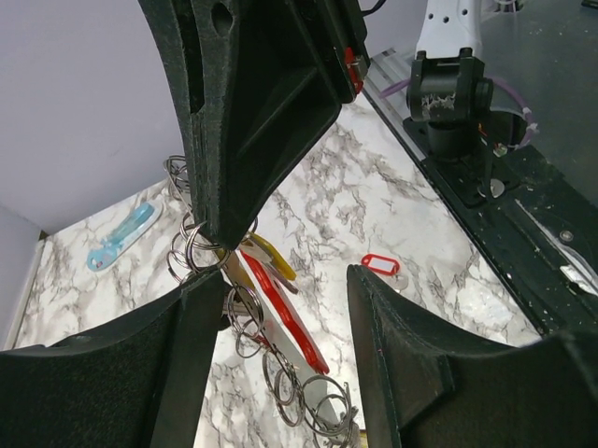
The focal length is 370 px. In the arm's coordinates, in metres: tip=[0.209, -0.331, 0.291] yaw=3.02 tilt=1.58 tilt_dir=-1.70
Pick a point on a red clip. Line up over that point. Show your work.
Red clip: pixel (383, 265)
Where the gripper would land: (402, 421)
Offset right in the picture ≈ 0.011 m (measured in the arm's xy plane; from this camera angle, the point appears left of the landing spot)
Offset up in the picture ≈ 0.170 m
Picture right, in the arm's axes = (cos(yaw), sin(yaw)) = (cos(3.02), sin(3.02)) = (-0.993, 0.121)
Picture up, in the arm's axes = (-sin(yaw), cos(yaw)) = (-0.121, -0.993)
Move = offset right × picture right + offset up × picture up = 0.011 × (-0.993, 0.121) + 0.170 × (-0.121, -0.993) = (-0.031, -0.167) m
Target = tip + move = (0.209, -0.331) + (-0.031, -0.167) = (0.178, -0.498) m
Distance to move = √((-0.031)² + (-0.167)²) = 0.170 m
Already lined up (within 0.02 m)? 0.170 ≥ 0.02, so no
